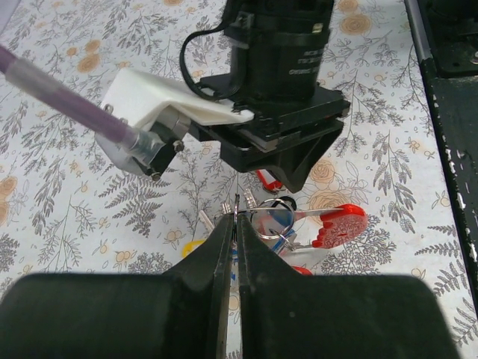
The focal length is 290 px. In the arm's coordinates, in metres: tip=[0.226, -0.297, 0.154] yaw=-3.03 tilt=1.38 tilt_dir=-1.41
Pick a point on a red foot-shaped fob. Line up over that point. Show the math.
Red foot-shaped fob: pixel (344, 224)
Spot straight below the gripper: (268, 274)
Gap right in the image ≈ 0.060 m
Gap up in the image ≈ 0.009 m
Image right, in the arm's axes = (cos(yaw), sin(yaw)) = (cos(-3.03), sin(-3.03)) = (-0.994, -0.111)
Image up, in the arm's axes = (-sin(yaw), cos(yaw)) = (0.111, -0.994)
Move = gap right · image right + gap up · image up = 0.060 · (-0.994, -0.111) + 0.009 · (0.111, -0.994) = (-0.059, -0.016) m
Goal = tip + move = (0.226, -0.297) + (-0.059, -0.016) = (0.167, -0.313) m
Length of the move = √((-0.059)² + (-0.016)²) = 0.061 m
Lined up already (within 0.02 m)? 0.061 ≥ 0.02, so no
